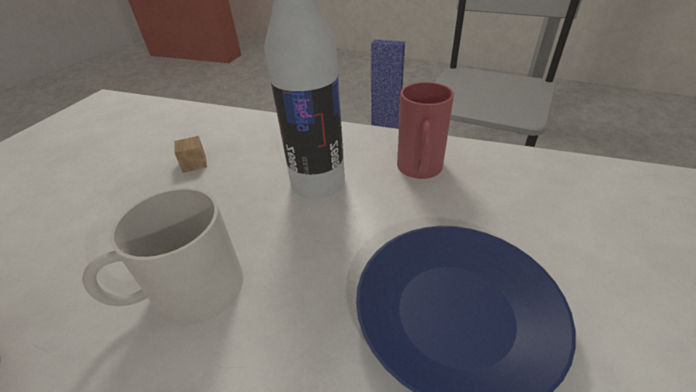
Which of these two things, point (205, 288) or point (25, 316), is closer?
point (205, 288)

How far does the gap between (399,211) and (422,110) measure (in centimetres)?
12.5

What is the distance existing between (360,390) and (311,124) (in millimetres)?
267

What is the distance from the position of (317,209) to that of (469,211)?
189 millimetres

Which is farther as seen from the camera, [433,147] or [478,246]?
[433,147]

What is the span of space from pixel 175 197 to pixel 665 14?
2.801 meters

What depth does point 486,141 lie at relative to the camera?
561mm

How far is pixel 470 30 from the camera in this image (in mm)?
2589

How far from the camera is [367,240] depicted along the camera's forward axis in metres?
0.418

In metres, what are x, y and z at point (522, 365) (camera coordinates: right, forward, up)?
(0.141, 0.294, -0.137)

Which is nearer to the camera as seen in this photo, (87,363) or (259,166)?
(87,363)

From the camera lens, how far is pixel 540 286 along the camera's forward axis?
339 mm

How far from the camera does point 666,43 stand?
7.000 feet

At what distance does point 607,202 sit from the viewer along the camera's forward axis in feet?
1.465

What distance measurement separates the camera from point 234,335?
0.337 meters

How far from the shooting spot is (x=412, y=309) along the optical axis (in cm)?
34.4

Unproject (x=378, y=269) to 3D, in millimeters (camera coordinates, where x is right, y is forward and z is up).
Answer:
(31, 363, -73)
